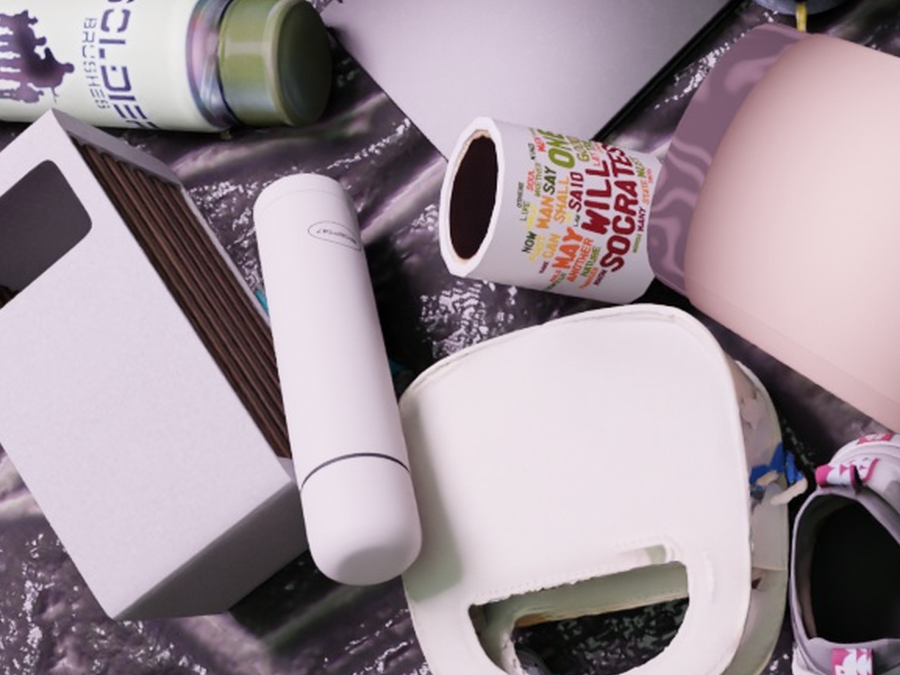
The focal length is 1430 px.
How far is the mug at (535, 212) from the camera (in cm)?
70.8
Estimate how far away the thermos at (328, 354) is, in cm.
69.4
